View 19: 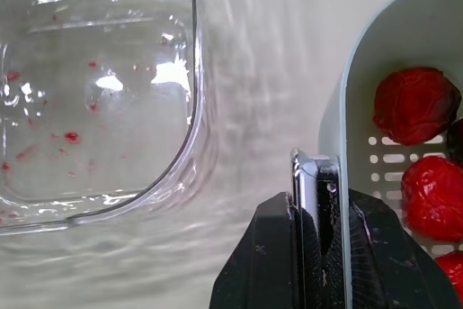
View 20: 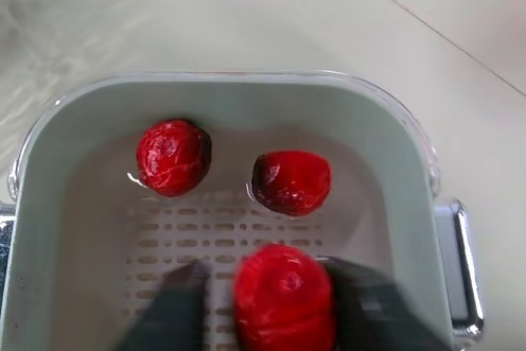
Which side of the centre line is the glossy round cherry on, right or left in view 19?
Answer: Right
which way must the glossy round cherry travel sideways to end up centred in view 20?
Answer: Right
